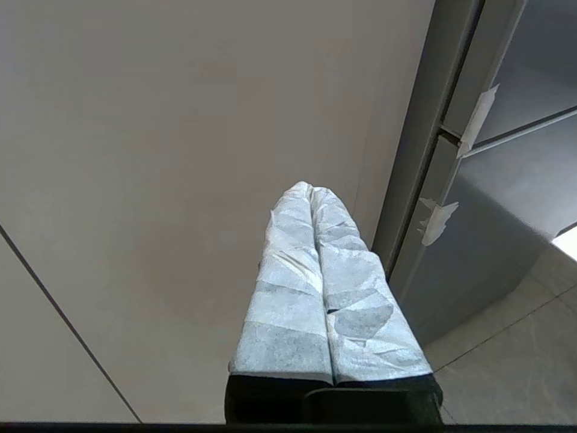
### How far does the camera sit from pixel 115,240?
0.380m

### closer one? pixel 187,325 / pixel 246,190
pixel 246,190

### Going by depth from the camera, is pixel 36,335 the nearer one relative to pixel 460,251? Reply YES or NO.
YES

